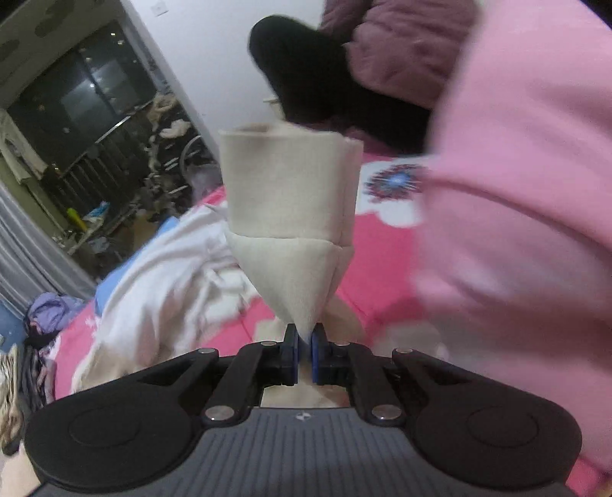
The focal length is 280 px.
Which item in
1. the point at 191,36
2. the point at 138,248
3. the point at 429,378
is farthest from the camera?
the point at 138,248

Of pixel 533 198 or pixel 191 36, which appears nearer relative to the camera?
pixel 533 198

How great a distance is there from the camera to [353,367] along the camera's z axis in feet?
0.262

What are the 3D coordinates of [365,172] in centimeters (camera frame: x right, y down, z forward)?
(12.0, -18.1, 53.8)

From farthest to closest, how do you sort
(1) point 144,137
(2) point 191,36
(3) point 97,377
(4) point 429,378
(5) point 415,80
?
1. (1) point 144,137
2. (2) point 191,36
3. (5) point 415,80
4. (3) point 97,377
5. (4) point 429,378

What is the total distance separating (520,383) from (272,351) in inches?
5.83

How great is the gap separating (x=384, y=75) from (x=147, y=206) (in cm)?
218.1

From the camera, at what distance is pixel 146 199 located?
1999 millimetres

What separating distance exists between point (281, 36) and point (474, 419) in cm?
65.5

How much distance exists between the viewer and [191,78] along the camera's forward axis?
1251 mm

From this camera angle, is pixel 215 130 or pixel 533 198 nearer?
pixel 533 198

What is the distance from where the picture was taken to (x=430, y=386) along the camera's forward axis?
0.063m

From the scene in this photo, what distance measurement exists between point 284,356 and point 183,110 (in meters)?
2.015

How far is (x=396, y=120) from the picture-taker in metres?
0.492

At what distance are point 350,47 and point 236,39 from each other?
120.2cm

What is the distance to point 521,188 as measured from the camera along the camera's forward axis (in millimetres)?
76

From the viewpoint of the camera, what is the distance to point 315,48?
453 millimetres

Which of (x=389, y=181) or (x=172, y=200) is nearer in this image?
(x=389, y=181)

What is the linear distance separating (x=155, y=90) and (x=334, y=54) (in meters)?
2.936

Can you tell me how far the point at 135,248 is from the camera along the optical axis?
210.3 cm

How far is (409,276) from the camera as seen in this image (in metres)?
0.331

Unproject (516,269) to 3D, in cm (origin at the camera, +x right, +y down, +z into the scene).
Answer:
(8.0, 0.2, 8.6)

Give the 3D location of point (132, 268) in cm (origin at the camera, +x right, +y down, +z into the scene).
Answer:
(-27.8, 0.8, 40.0)
